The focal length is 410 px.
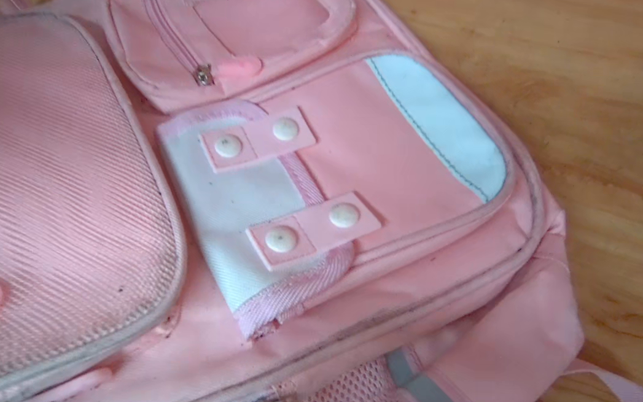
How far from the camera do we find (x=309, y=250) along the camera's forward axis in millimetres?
183

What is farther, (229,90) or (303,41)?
(303,41)

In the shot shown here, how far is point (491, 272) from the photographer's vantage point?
20.5cm

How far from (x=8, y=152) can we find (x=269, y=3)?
7.50 inches

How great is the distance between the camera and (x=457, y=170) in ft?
0.742

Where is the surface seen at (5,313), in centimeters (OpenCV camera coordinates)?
(-11.9, 4.0, 13.9)

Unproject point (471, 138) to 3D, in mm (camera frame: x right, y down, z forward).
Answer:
(78, -31, 237)

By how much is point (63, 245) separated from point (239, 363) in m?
0.087

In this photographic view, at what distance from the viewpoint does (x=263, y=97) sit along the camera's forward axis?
23.5 centimetres

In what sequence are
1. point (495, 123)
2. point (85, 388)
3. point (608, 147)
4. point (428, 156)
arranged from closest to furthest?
point (85, 388)
point (428, 156)
point (495, 123)
point (608, 147)

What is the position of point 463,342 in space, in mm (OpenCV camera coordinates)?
(60, 58, 187)

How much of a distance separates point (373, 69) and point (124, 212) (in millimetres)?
164

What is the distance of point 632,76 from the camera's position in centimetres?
33.0

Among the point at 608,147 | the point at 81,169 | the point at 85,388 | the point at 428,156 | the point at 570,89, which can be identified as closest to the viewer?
the point at 85,388

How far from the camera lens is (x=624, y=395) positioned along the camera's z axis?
23.4 cm

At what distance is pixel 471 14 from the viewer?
1.179ft

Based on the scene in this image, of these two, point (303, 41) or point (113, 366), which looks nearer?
point (113, 366)

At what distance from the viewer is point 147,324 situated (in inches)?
5.61

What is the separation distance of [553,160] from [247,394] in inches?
9.86

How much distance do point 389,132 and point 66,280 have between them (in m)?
0.173

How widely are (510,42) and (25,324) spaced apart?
36.1cm

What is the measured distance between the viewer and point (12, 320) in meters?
0.138

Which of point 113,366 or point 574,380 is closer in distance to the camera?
point 113,366
